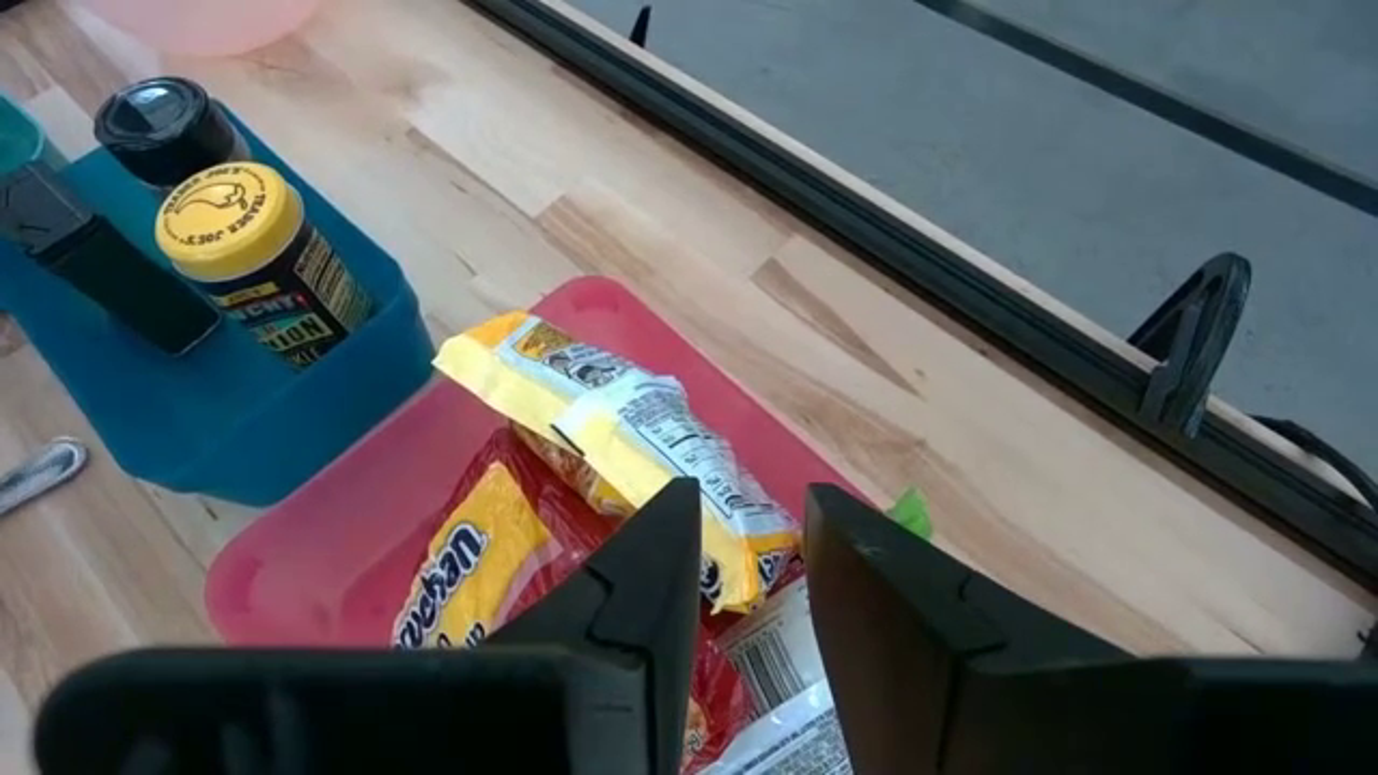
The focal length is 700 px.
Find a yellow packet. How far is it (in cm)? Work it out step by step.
Pixel: (571, 390)
Endpoints: (495, 320), (779, 570)
Size in pixels = √((779 − 495)² + (570 − 320)²) = 378 px
Physical size ≈ 11.6 cm
Depth = focal length × physical size / size in pixels = 700 × 11.6 / 378 = 21.5 cm
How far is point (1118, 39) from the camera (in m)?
1.72
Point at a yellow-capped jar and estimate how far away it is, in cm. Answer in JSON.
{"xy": [242, 244], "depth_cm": 24.8}
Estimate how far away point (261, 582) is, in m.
0.26
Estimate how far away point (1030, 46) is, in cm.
171.5
